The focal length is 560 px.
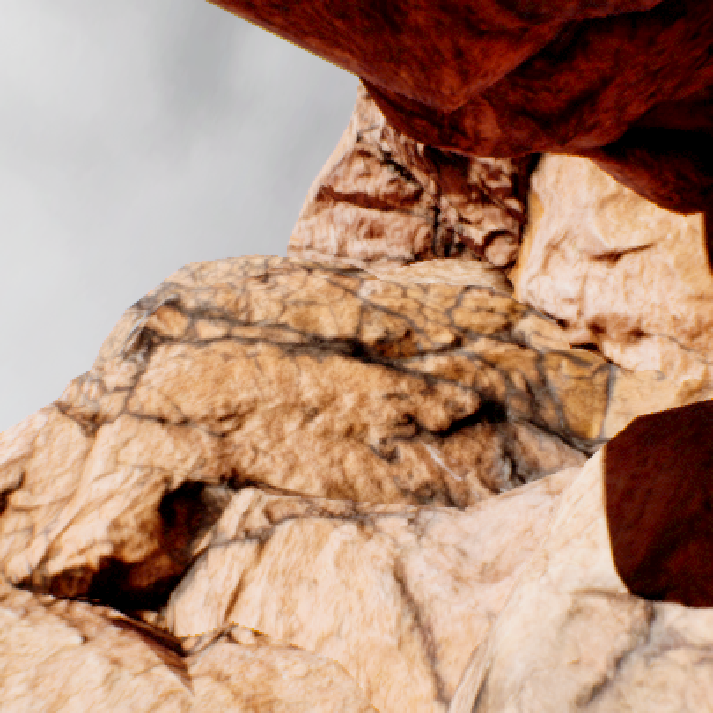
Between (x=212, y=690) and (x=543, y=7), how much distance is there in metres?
11.1

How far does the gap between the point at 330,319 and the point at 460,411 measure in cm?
602

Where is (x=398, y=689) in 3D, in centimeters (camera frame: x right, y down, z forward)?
(71, 560, 937)

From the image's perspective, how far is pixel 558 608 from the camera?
4268 mm

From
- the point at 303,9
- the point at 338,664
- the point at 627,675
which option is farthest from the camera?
the point at 338,664

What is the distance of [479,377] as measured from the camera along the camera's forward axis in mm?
20016

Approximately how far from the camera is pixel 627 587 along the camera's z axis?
13.2ft

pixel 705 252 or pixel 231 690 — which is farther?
pixel 705 252

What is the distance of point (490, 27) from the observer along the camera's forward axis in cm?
268

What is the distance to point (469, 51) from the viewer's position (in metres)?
2.87

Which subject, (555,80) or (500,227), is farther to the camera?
(500,227)

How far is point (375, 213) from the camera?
125 ft

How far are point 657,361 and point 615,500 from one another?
16052 millimetres

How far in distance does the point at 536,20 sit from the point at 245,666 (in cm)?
1141

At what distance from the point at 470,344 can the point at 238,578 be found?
1185 centimetres

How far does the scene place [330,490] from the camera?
1631 cm

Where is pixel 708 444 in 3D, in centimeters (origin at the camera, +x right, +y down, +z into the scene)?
(270, 68, 424)

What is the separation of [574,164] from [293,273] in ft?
39.5

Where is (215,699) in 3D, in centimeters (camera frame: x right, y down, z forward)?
(-242, 592, 969)

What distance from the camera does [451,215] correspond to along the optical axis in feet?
91.8

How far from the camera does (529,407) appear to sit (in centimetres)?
1976

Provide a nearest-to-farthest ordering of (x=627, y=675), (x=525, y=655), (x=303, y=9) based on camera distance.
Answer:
(x=303, y=9), (x=627, y=675), (x=525, y=655)

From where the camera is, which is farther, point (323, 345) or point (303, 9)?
point (323, 345)
